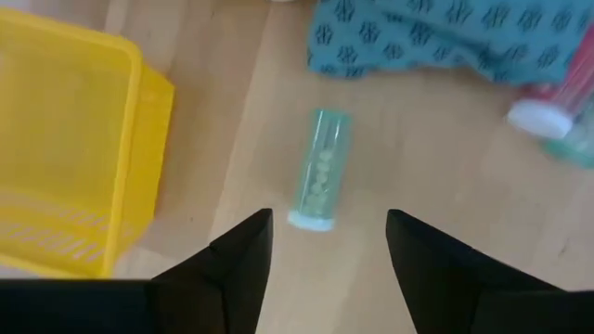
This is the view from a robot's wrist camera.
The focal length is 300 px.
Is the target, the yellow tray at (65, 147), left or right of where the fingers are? left
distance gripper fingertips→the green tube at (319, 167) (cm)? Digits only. 6.2
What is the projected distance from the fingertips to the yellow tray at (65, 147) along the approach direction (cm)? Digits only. 7.9
